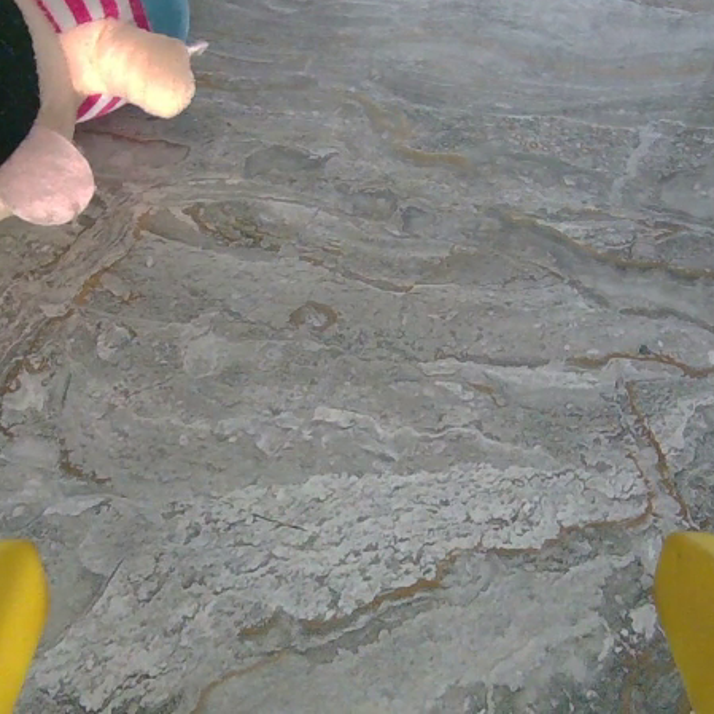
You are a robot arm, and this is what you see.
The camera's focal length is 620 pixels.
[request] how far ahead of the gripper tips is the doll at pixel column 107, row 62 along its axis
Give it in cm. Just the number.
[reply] 16.4
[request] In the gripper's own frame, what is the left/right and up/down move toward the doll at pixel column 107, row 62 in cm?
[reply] left: 8.3 / up: 6.6
